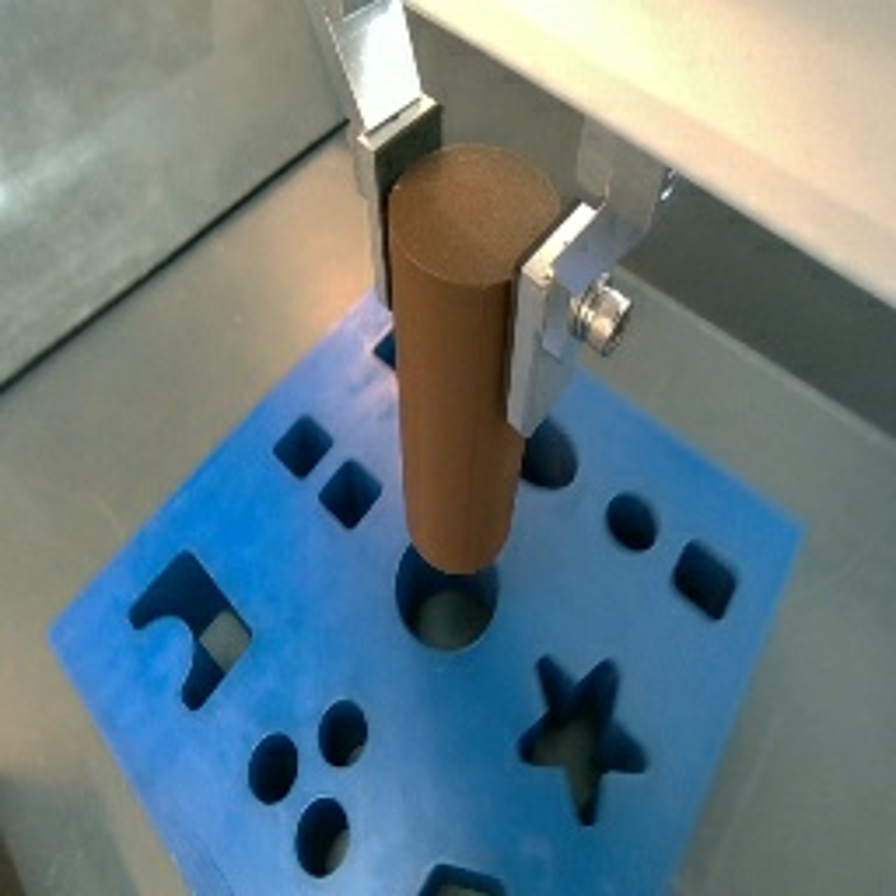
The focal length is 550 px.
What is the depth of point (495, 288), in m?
0.12
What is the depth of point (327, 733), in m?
0.21
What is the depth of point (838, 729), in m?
0.24
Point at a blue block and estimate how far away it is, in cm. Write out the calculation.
Pixel: (292, 694)
Endpoints: (134, 535), (719, 758)
Apparent size = sqrt((719 - 134)^2 + (758 - 535)^2) = 626 px
True size: about 24.7 cm
Distance = focal length * true size / apparent size = 550 * 24.7 / 626 = 21.7 cm
